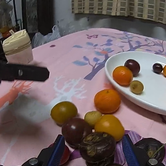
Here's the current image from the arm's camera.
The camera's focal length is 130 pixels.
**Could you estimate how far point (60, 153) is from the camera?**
9 cm.

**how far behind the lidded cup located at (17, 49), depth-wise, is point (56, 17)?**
123 cm.

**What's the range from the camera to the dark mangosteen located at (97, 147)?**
12 cm.

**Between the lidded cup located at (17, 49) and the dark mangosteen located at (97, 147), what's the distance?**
30 cm.

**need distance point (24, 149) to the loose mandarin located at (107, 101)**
15 cm.

